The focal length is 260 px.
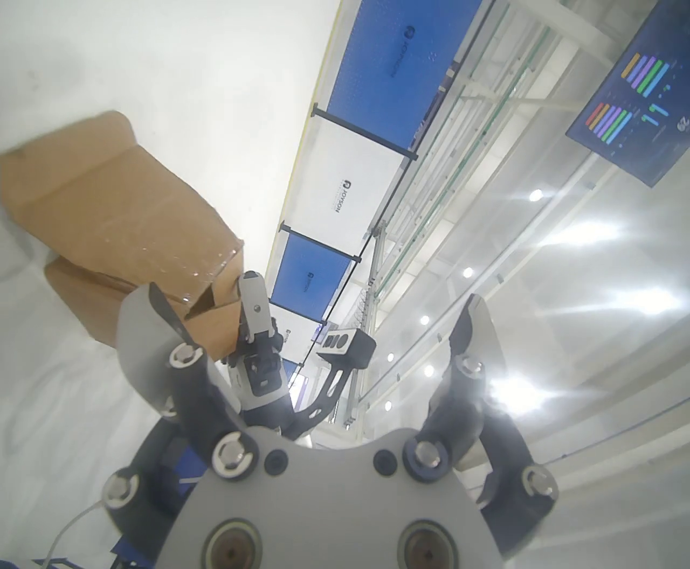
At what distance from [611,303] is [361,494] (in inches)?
201.67

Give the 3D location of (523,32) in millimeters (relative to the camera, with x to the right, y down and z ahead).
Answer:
(2392, -3192, 2918)

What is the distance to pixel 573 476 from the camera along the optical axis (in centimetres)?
341.6

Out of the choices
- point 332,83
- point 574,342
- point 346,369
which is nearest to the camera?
point 346,369

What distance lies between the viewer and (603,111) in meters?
2.016

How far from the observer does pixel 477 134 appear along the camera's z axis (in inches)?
164.52

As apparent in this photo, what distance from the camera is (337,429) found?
6110 millimetres

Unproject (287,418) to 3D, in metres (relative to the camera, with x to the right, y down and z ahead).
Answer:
(-0.044, 0.125, 0.235)

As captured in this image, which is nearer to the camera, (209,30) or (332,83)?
(209,30)

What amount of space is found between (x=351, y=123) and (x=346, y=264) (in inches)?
66.08

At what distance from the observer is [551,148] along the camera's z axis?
136.31 inches

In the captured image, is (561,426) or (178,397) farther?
(561,426)

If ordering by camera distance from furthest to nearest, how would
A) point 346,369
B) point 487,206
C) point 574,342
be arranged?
point 487,206
point 574,342
point 346,369

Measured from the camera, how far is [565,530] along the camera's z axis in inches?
131.83

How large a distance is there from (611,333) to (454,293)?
2.358m

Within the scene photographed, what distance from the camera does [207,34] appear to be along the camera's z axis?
164mm

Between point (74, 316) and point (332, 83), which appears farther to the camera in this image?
point (332, 83)

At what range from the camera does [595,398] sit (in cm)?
351.0

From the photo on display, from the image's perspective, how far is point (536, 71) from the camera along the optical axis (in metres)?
3.080

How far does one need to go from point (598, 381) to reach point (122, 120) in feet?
18.033

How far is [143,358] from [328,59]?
3149 millimetres

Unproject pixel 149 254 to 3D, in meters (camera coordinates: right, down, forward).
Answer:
(-0.092, -0.015, 0.124)

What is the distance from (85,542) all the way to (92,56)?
0.497 metres
